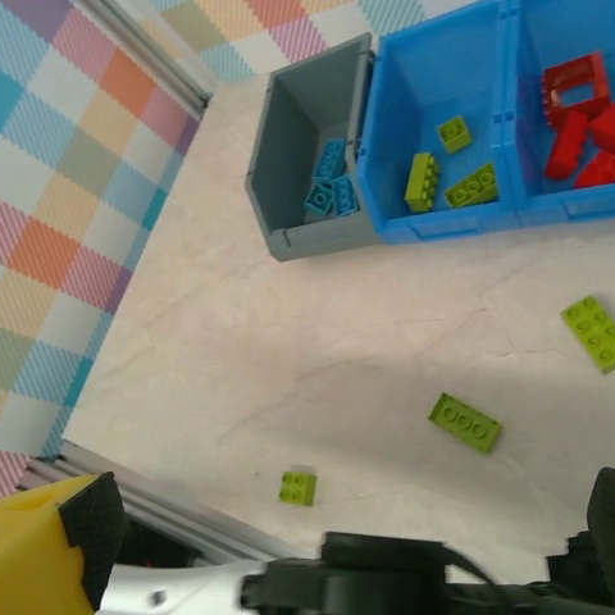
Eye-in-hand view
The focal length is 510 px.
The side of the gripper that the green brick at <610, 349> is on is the right.
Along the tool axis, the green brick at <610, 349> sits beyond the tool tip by 29.7cm.
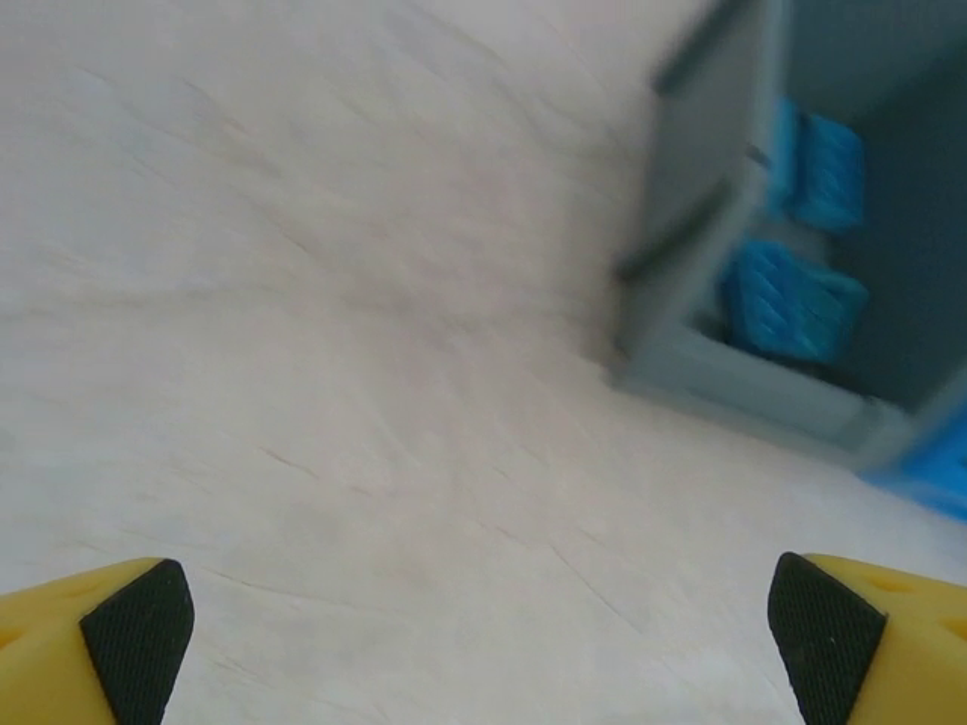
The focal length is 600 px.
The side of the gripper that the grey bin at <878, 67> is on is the right.
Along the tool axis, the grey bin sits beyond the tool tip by 32.3cm.
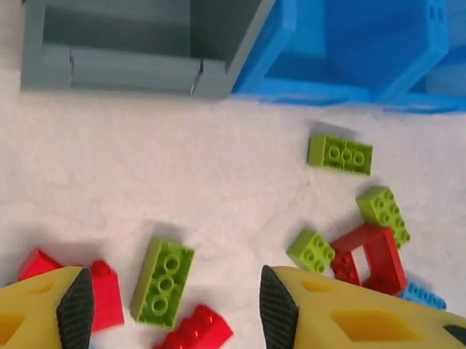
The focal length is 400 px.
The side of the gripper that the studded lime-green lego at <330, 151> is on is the right.
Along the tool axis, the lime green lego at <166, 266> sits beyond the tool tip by 17.4cm.
